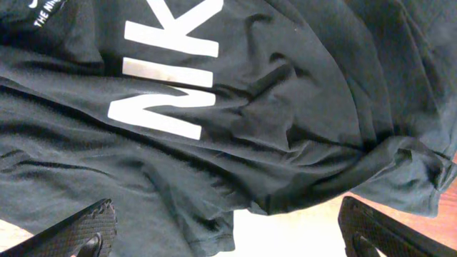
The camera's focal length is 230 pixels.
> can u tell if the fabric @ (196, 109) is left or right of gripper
Left
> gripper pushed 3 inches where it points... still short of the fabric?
Yes
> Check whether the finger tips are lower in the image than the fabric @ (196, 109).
Yes
